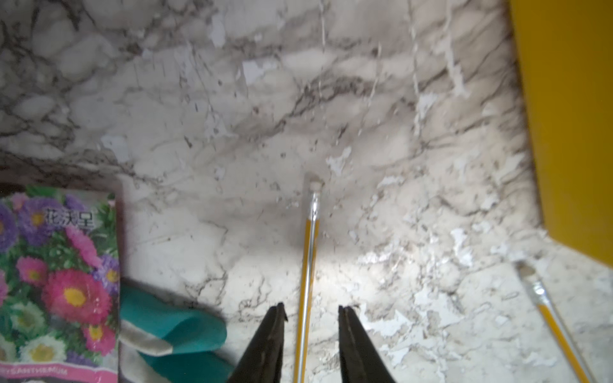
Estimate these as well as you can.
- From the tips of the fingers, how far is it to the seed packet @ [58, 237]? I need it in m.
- 0.143 m.
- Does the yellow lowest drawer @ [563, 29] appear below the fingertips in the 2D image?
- No.
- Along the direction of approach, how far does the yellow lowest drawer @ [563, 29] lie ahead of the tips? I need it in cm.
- 2.5 cm.
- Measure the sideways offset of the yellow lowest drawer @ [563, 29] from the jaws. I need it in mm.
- Right by 84 mm.
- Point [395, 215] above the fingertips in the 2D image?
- Yes.
